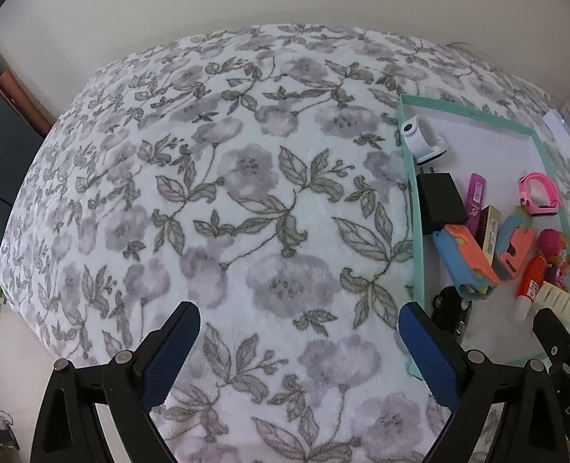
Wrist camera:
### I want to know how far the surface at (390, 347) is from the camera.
Roughly 7 in.

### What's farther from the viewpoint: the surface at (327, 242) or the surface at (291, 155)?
The surface at (291, 155) is the farther one.

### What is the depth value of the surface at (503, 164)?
Its depth is about 9 in.

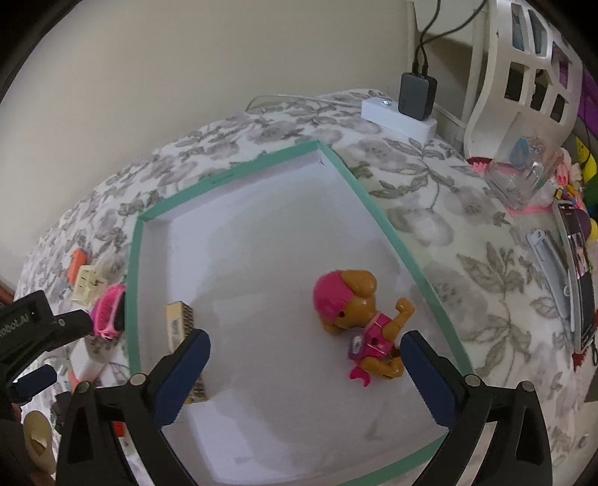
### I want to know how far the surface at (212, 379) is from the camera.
Roughly 6 in.

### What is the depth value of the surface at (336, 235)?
Its depth is about 8 in.

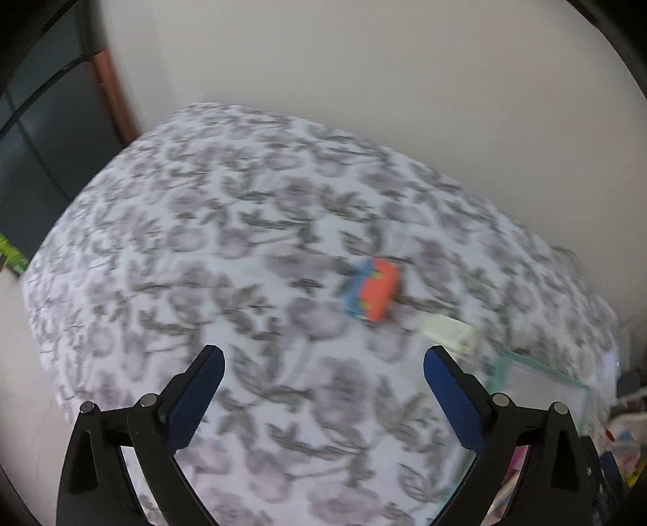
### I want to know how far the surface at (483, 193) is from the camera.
Roughly 15 in.

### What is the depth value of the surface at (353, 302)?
Its depth is about 10 in.

